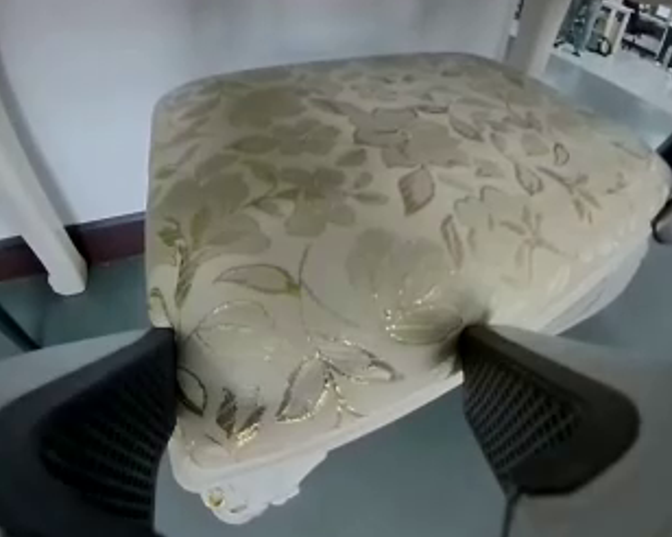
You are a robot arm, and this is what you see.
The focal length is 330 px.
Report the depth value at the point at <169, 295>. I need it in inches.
The depth is 3.6 inches.

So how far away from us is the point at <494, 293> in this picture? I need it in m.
0.100 metres.

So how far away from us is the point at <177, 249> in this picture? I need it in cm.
Somewhere near 9.7 centimetres.

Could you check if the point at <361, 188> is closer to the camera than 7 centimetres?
Nope.

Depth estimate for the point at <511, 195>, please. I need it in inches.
4.4 inches.

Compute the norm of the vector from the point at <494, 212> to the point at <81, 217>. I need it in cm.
Looks like 65.5 centimetres.

